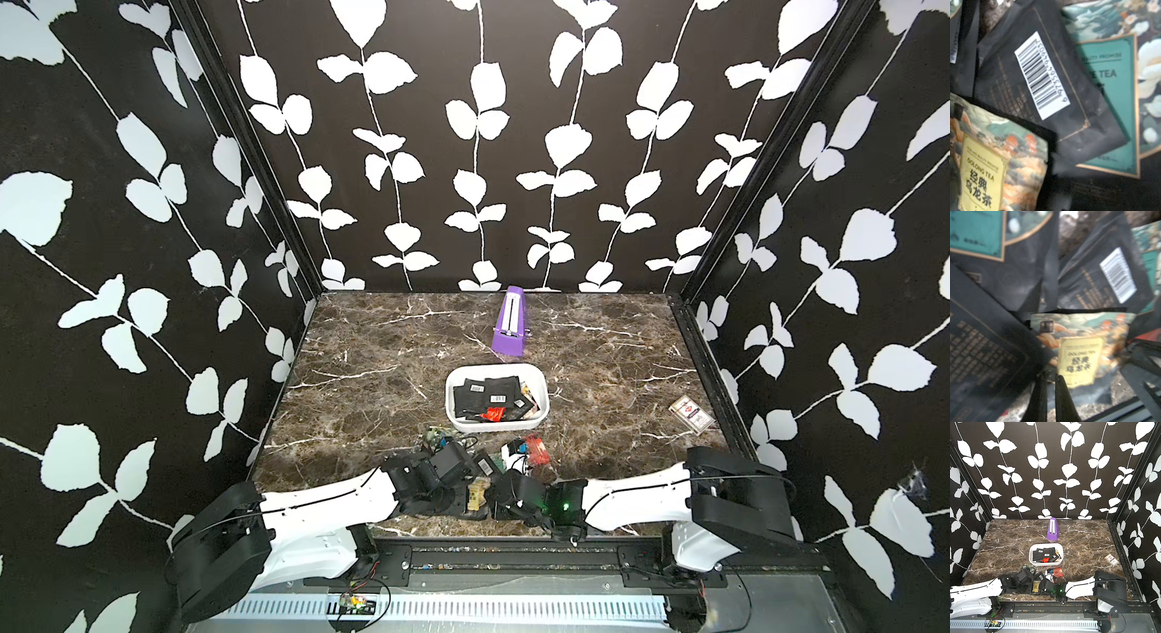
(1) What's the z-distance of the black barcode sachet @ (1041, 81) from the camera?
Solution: 0.100 m
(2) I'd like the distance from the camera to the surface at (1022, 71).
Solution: 0.105 m
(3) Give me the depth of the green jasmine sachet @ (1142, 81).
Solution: 0.088 m
